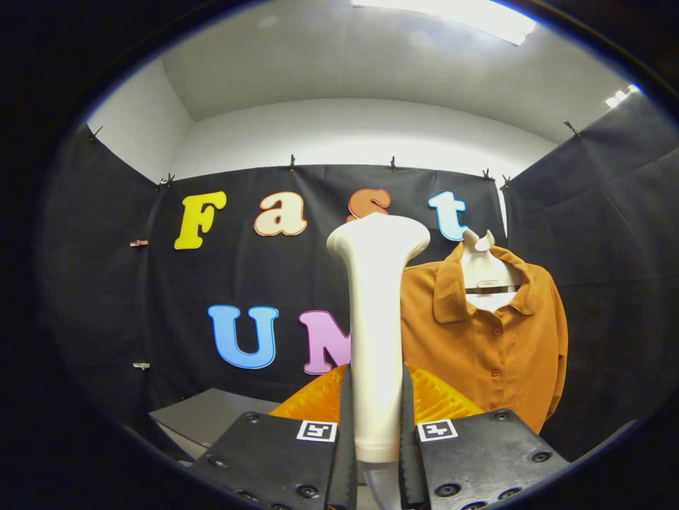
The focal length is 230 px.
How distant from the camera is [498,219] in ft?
3.331

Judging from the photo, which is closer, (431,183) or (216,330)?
(216,330)

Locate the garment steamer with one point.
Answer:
[375,319]

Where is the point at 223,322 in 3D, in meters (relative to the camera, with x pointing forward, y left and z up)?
(0.820, 0.480, -0.300)

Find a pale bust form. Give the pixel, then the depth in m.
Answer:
(483, 265), 0.368 m

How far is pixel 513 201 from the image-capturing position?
0.973 meters

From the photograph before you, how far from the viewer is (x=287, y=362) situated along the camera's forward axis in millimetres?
795

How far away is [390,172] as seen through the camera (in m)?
1.060

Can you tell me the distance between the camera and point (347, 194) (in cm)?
100.2

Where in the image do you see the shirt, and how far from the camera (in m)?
(486,340), 0.300 m

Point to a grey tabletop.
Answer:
(218, 414)

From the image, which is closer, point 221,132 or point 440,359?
point 440,359

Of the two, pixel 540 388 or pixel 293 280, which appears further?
pixel 293 280

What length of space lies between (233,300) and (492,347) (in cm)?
87.8

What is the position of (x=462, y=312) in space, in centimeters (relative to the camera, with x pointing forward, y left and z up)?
(31.9, -19.3, -10.5)

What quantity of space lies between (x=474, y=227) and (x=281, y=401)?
1266mm

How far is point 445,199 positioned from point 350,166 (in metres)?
0.503

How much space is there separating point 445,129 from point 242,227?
140.9 centimetres

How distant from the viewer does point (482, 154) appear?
1.159m

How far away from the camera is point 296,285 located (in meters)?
0.886

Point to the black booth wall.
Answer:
(628, 234)

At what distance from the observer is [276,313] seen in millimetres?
849
